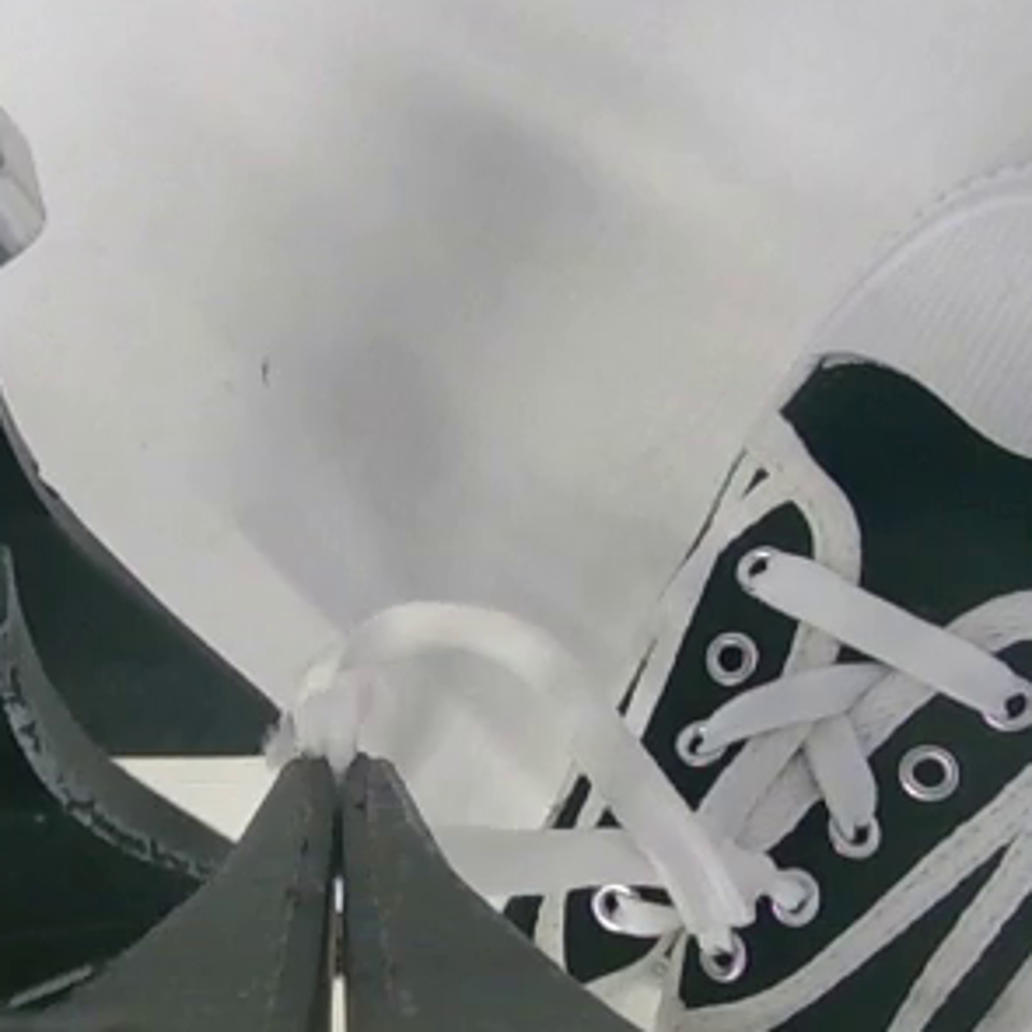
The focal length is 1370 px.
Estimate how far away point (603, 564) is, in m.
0.300
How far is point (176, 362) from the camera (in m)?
0.391
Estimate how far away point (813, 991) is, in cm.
20.6
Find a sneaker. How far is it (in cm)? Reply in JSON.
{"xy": [1016, 603], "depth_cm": 20.5}
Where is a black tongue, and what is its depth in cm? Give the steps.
Pixel: (967, 522)
Opposite edges: (953, 617), (1031, 460)
Span in the image = sqrt((1031 - 953)^2 + (617 - 460)^2) = 175 px
True span ≈ 2.7 cm
Depth = focal length * true span / span in the image = 1370 * 2.7 / 175 = 21.1 cm
